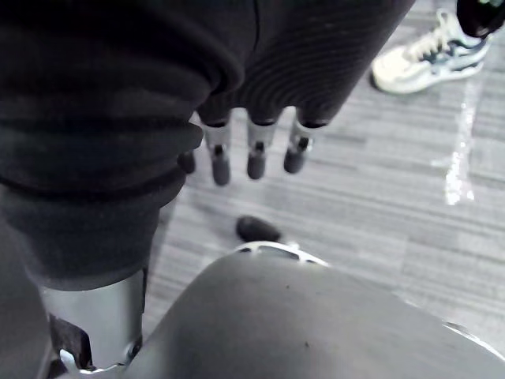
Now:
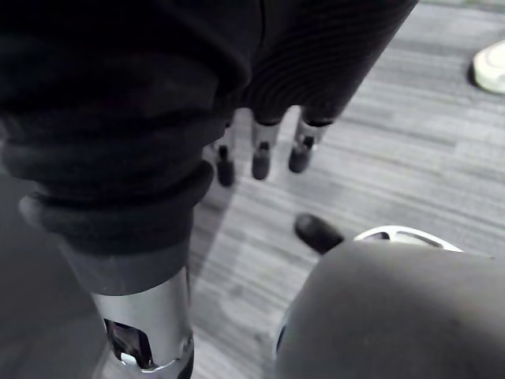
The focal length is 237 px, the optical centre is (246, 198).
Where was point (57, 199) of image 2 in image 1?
on the gripper
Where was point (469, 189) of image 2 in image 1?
[380, 179]
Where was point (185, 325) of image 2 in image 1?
on the gripper
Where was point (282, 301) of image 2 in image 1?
hidden
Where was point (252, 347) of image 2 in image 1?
hidden
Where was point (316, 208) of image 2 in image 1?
[254, 210]
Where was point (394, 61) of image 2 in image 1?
hidden
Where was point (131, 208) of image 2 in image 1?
on the gripper
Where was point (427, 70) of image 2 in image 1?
hidden
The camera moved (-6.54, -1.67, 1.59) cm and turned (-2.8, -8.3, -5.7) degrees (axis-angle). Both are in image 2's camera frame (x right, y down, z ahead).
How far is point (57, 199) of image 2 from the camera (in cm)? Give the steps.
Match in image 1: it moves with the camera, so can't triangulate
Depth ≈ 5.4 cm
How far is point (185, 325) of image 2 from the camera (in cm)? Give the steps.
Match in image 1: it moves with the camera, so can't triangulate
Depth ≈ 8.8 cm
